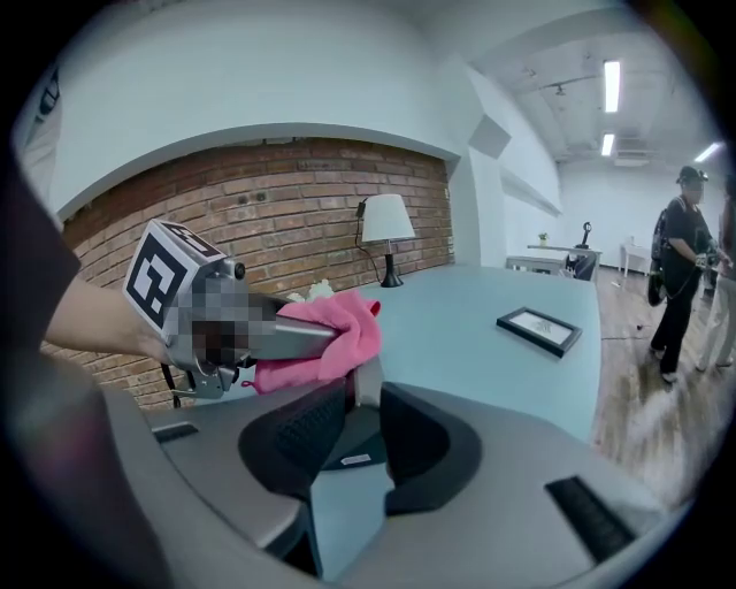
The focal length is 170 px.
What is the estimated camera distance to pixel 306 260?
2.164ft

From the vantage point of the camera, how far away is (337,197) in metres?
0.67

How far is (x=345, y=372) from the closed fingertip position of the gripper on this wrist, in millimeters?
19

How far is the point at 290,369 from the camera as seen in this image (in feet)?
0.44

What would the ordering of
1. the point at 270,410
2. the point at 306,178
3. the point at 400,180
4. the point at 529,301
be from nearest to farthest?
1. the point at 270,410
2. the point at 529,301
3. the point at 306,178
4. the point at 400,180

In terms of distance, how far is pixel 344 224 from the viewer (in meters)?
0.70

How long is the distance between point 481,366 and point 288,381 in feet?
0.85

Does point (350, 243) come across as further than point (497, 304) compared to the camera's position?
Yes

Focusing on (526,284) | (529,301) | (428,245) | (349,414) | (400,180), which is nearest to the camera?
(349,414)

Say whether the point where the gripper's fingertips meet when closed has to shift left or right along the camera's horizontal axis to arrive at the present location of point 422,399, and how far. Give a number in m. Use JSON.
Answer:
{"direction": "right", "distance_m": 0.036}

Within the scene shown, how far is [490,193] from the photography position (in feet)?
2.80

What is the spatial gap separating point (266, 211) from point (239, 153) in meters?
0.26

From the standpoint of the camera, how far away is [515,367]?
20.1 cm

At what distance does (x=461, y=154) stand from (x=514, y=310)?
0.96 metres

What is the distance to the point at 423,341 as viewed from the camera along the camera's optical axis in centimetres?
31.8

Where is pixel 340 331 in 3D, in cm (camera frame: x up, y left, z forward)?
(-3.4, 2.4, 14.8)

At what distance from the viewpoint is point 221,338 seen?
10.3 cm

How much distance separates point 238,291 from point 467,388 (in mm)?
286

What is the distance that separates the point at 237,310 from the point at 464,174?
119.3 centimetres

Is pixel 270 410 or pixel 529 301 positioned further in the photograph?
pixel 529 301

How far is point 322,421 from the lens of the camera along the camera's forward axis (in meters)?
0.08

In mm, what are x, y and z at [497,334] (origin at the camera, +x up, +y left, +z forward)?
(-80, -252, 287)

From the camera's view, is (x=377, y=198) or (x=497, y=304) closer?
(x=497, y=304)

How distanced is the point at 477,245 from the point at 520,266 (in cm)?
46.3

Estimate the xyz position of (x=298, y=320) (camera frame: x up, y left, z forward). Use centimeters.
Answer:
(-2.4, 6.1, 14.3)

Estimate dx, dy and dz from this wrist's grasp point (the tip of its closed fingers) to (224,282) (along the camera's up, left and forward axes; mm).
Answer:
(62, 119, 20)

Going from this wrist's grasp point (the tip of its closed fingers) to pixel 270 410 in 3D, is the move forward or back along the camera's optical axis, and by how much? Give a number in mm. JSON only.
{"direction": "back", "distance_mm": 42}
